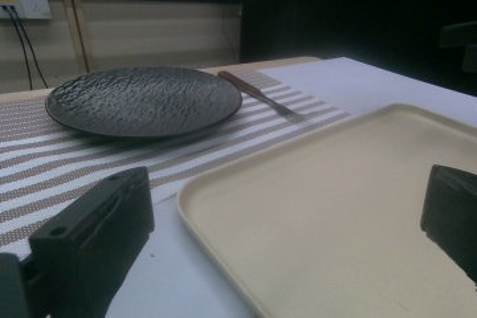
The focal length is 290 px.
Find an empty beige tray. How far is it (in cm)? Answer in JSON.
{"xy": [347, 198], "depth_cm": 24.2}
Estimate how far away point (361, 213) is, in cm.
22.7
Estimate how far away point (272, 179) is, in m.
0.252
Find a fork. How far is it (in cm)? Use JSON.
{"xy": [257, 94], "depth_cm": 42.1}
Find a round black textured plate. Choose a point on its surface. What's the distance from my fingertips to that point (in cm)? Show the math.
Where the fingertips would meet: pixel (281, 178), depth: about 11.4 cm
Round black textured plate: pixel (142, 100), depth: about 35.5 cm
Ahead = object depth - fingertip depth = 35.5 - 11.4 = 24.1 cm
Right of the fingertips: about -15.2 cm
Down from the fingertips: about -8.1 cm
Distance = sqrt(ahead^2 + right^2 + down^2) = sqrt(24.1^2 + (-15.2)^2 + (-8.1)^2) = 29.6 cm
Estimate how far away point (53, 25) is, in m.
1.176
